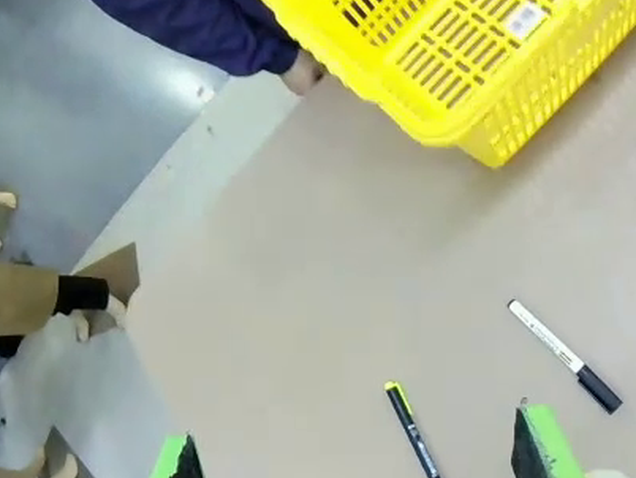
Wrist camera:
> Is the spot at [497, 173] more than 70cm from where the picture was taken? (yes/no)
no
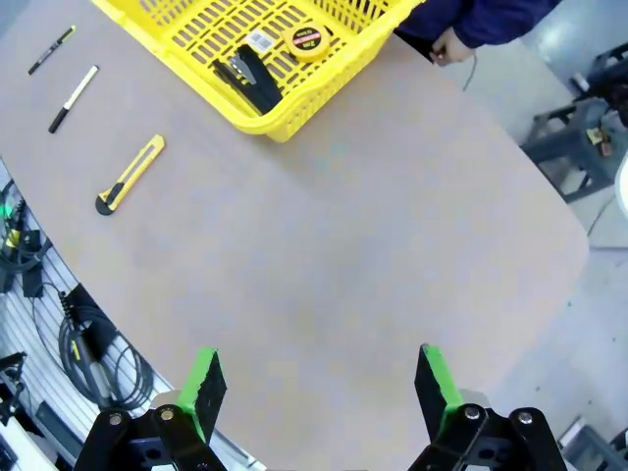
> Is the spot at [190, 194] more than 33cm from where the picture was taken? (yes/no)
yes
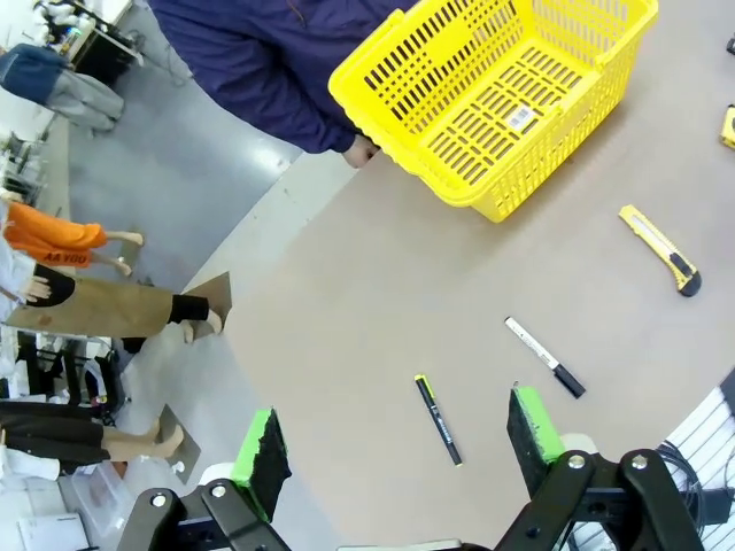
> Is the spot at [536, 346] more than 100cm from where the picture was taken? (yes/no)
no
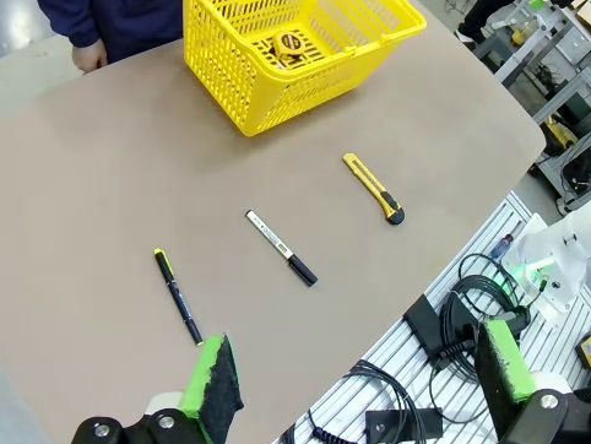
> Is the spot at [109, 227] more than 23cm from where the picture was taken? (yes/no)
yes
